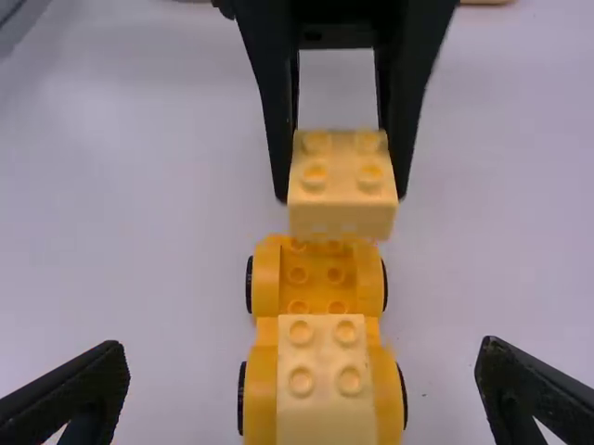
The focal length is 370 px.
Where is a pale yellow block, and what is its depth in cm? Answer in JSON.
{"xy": [325, 388], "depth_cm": 11.9}
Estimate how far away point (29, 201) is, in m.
0.212
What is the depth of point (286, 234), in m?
0.202
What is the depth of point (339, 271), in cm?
16.0
